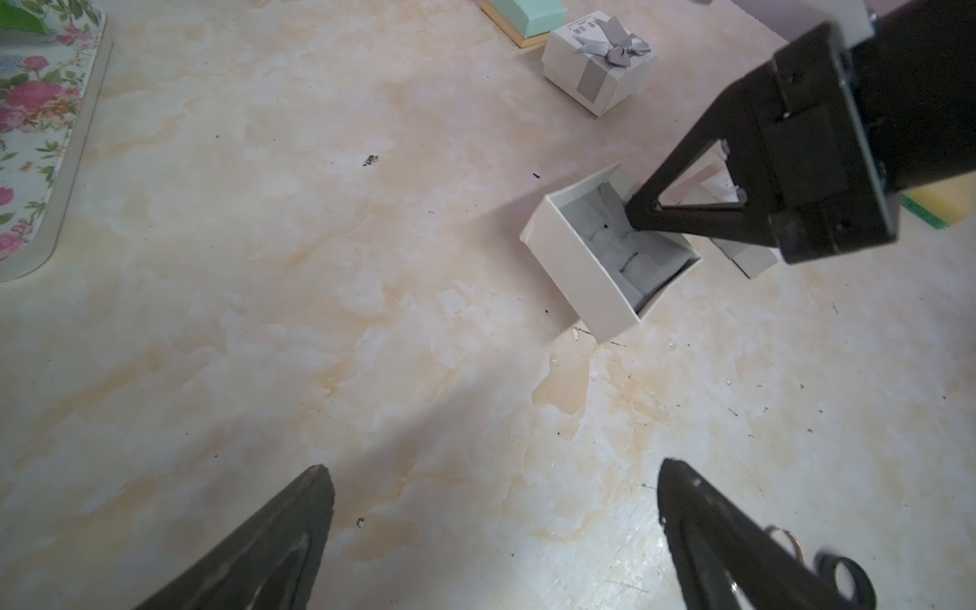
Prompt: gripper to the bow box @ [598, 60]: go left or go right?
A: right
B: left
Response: A: right

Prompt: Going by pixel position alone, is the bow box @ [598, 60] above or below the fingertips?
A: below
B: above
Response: B: above

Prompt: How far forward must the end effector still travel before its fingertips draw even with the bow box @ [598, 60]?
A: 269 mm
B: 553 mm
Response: A: 269 mm

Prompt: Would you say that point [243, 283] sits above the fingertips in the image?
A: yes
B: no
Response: A: yes

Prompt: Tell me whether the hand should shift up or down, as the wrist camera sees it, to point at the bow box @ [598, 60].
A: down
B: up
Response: B: up

